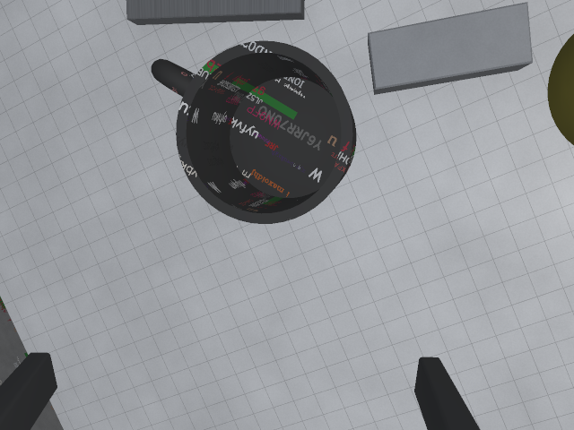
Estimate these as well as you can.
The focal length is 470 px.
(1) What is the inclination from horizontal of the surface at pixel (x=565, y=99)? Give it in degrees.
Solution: 88
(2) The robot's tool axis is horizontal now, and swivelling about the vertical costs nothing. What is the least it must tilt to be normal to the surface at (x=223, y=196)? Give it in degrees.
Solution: 1
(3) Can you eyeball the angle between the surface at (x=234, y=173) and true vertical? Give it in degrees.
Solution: 1
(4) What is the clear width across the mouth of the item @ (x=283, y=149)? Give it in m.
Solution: 0.07
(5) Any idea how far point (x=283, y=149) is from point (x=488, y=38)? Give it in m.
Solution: 0.11
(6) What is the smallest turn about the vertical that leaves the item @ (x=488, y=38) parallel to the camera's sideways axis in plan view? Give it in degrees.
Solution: 9
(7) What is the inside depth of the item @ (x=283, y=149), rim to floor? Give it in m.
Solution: 0.06
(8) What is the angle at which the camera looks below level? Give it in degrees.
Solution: 78
